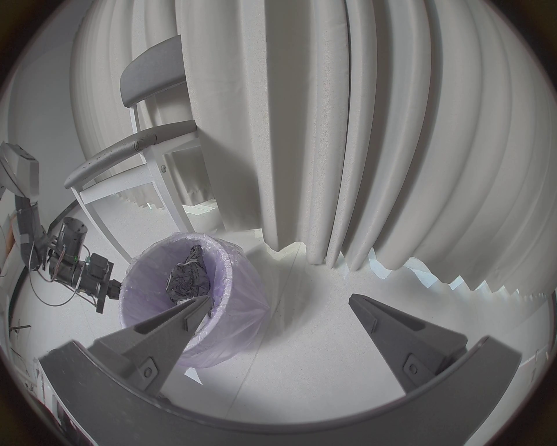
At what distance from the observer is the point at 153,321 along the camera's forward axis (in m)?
0.046

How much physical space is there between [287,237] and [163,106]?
751 millimetres

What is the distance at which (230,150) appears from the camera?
0.400 m

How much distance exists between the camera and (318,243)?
41.8cm

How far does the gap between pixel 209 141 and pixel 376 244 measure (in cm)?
61.1

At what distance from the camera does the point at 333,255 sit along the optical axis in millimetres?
420

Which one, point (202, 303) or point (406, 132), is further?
point (406, 132)

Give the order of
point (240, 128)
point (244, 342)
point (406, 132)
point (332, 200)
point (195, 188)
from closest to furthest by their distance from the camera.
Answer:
point (406, 132), point (244, 342), point (332, 200), point (240, 128), point (195, 188)

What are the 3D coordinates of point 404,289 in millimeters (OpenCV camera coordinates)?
(425, 221, 391)

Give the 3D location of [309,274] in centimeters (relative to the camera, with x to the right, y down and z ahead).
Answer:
(10.3, 16.7, 47.5)

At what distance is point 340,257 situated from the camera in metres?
0.517

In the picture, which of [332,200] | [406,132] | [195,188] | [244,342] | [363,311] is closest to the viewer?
[363,311]

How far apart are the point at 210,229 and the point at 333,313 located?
0.600m

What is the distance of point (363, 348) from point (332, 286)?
7.97 inches

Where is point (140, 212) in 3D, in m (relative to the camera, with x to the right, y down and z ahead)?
(-0.980, -0.082, 0.835)

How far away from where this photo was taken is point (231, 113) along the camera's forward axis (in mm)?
332

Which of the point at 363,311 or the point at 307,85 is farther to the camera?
the point at 307,85

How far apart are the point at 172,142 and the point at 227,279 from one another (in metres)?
0.296

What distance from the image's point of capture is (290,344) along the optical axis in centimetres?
31.9

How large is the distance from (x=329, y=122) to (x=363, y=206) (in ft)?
0.696

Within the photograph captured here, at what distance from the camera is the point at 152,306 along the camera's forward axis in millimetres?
215

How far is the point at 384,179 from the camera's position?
9.87 inches

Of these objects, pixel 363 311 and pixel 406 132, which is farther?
pixel 406 132
